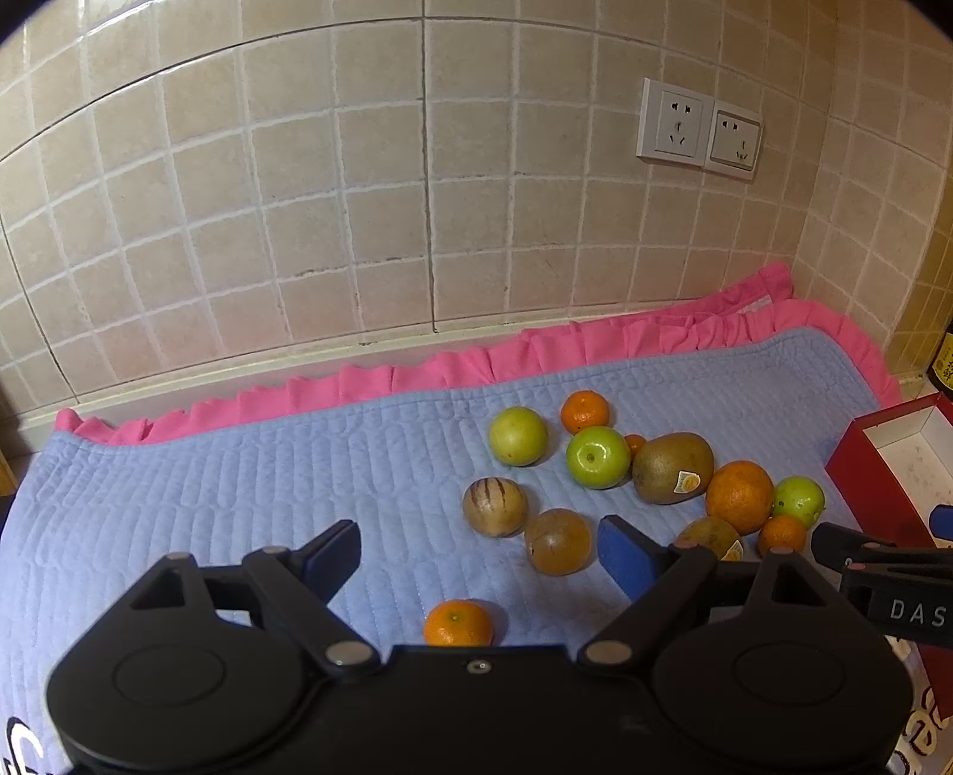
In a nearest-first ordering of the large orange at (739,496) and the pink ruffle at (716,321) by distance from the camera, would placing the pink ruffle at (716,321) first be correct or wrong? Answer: wrong
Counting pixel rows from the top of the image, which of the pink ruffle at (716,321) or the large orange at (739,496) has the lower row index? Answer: the pink ruffle
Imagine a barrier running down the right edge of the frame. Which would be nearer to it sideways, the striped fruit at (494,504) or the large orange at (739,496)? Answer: the large orange
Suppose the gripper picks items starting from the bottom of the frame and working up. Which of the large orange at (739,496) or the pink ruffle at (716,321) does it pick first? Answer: the large orange
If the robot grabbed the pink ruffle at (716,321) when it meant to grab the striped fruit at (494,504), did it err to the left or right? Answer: right
